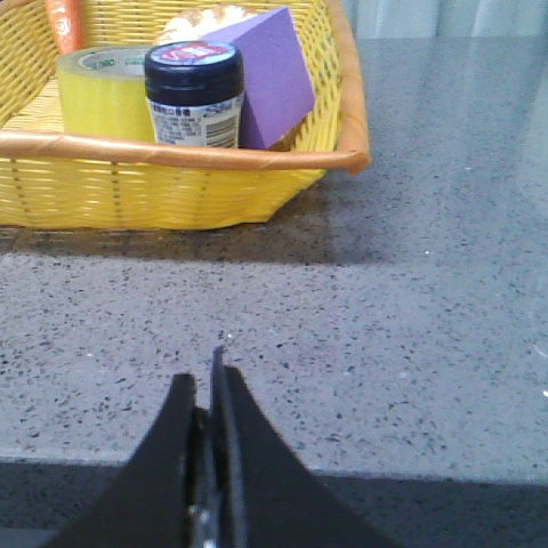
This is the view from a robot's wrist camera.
sideways and up-down fingertip shift to the tape near (101, 79) (millimetres; count right and down as positive) = (-63, -54)
sensor-to-tape near (101, 79) distance (millimetres) = 340
shift to point the jaws at the dark-lidded jar near (194, 79) (millimetres; count right and down as positive) = (-6, -58)
lateral correction for the purple block near (281, 94) = right
the purple block near (281, 94) forward separation from the jaw tips along the tool axis (millimetres) = 238
the dark-lidded jar near (194, 79) axial distance ahead of gripper (millimetres) = 169
